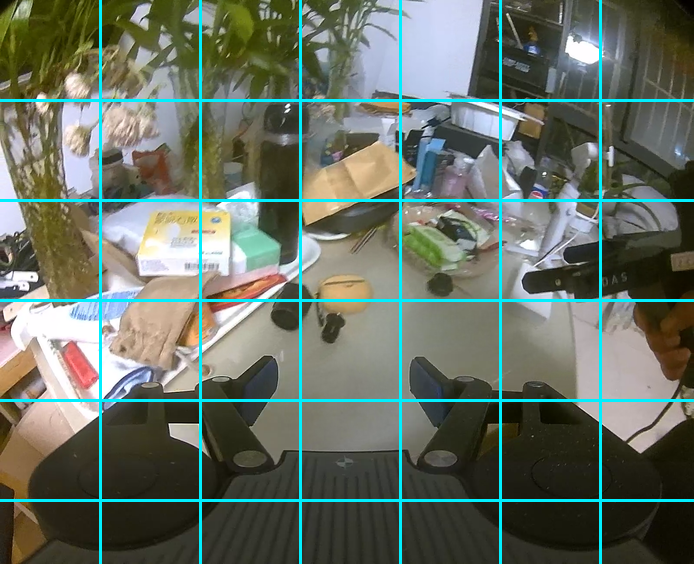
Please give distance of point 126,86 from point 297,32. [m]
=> 0.476 m
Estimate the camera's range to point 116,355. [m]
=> 0.249 m
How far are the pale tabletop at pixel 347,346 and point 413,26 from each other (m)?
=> 1.457 m
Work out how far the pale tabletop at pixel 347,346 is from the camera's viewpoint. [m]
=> 0.381 m
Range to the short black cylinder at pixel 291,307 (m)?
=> 0.369 m
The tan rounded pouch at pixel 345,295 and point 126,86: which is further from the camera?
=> the tan rounded pouch at pixel 345,295
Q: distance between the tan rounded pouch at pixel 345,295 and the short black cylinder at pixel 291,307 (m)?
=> 0.071 m
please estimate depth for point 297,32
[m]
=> 0.462 m
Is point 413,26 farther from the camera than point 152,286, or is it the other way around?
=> point 413,26
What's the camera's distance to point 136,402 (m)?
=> 0.078 m
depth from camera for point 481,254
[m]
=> 0.579 m
